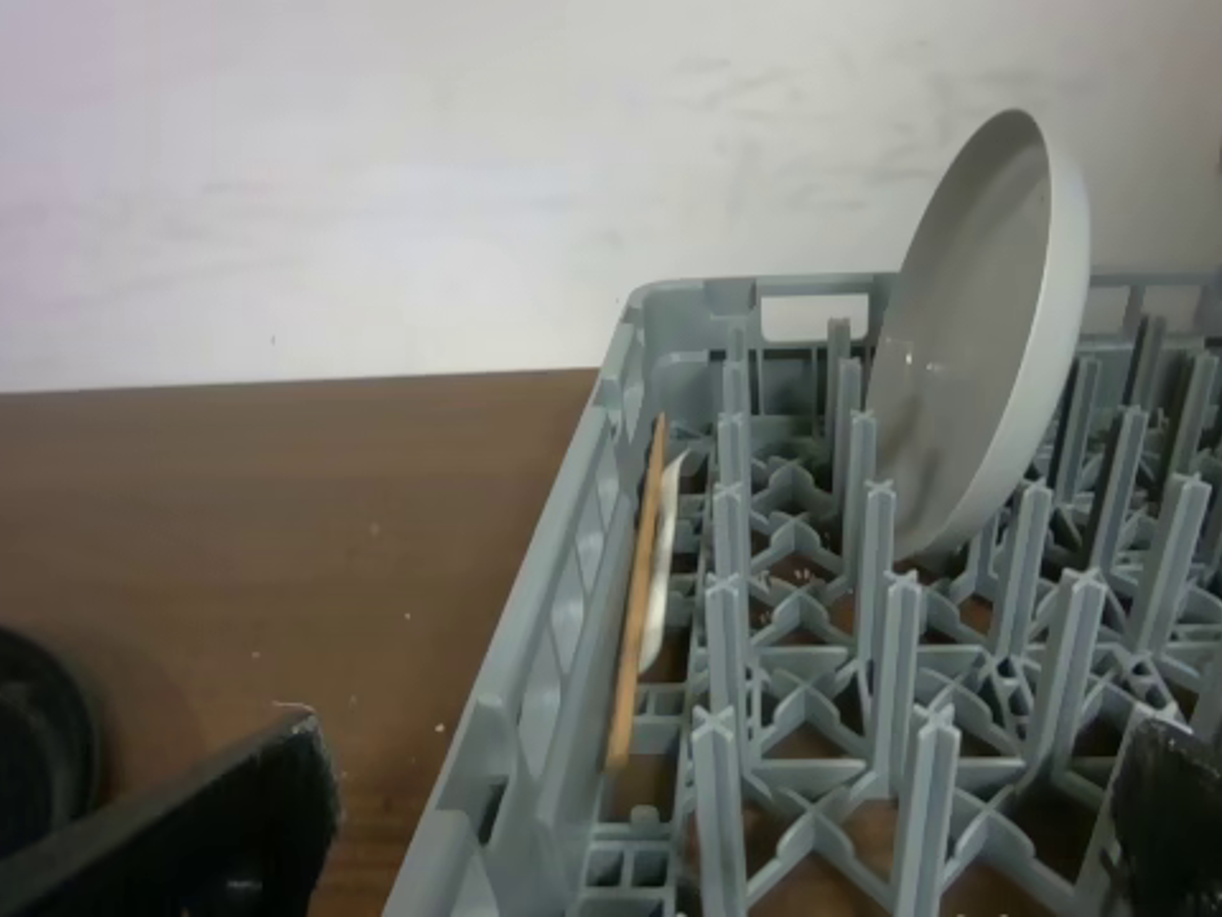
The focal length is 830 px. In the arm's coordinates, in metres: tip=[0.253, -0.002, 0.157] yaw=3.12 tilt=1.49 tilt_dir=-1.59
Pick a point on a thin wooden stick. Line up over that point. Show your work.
Thin wooden stick: pixel (619, 734)
Where the gripper would land: below the picture
Gap right in the picture ≈ -0.043 m
Gap up in the picture ≈ 0.130 m
Picture right, in the arm's axes = (cos(yaw), sin(yaw)) = (cos(3.12), sin(3.12)) = (-1.000, 0.022)
Picture up, in the arm's axes = (-sin(yaw), cos(yaw)) = (-0.022, -1.000)
Move = gap right × picture right + gap up × picture up = -0.043 × (-1.000, 0.022) + 0.130 × (-0.022, -1.000) = (0.040, -0.131) m
Goal = tip + move = (0.253, -0.002) + (0.040, -0.131) = (0.293, -0.133) m
Distance to move = √(0.040² + (-0.131)²) = 0.137 m
Lined up to begin with (within 0.02 m)? 0.137 ≥ 0.02, so no
